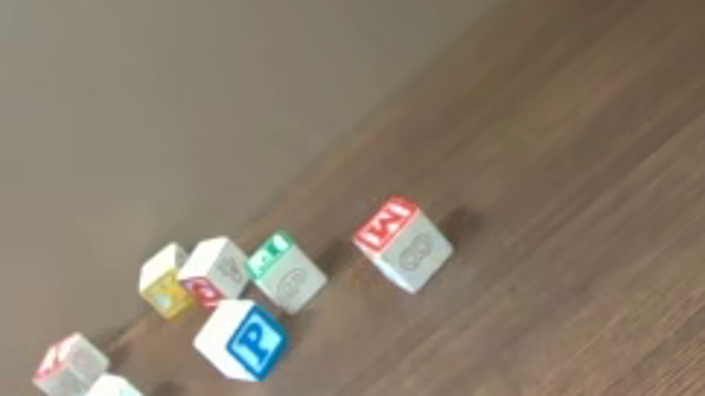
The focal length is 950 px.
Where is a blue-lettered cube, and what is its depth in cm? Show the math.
Location: (243, 333)
Endpoints: (210, 315), (275, 364)
Size in the image = sqrt((275 - 210)^2 + (364 - 315)^2) = 81 px
Actual size: about 4.3 cm
Depth = focal length * actual size / size in the image = 950 * 4.3 / 81 = 50.4 cm
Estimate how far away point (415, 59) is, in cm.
65.7
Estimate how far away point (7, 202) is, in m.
0.605
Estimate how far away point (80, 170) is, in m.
0.614
